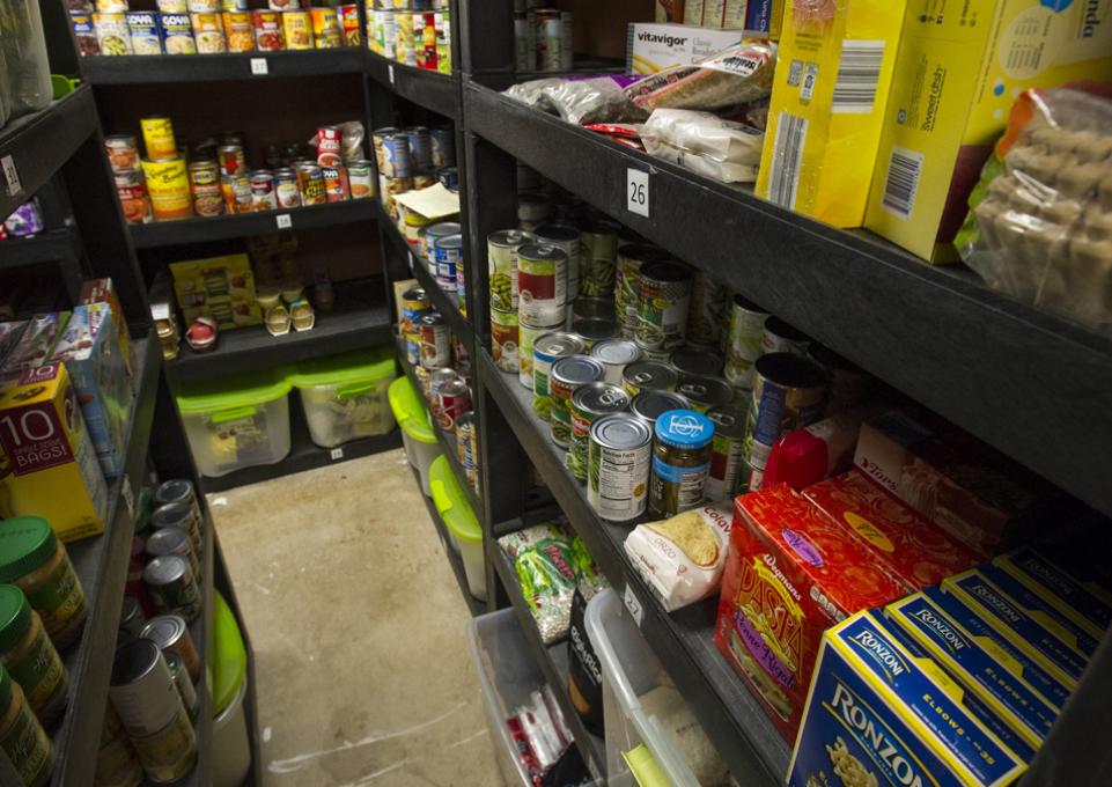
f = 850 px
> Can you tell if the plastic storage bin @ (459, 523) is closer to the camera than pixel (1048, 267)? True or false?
false
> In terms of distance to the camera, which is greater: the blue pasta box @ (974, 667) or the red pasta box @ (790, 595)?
The red pasta box is farther.
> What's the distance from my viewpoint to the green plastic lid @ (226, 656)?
140.2 cm.
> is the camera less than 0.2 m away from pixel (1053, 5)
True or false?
false
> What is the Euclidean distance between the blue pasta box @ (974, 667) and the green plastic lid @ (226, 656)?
It comes to 121.9 cm.
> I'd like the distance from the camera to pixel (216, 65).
It's about 174.0 cm away.
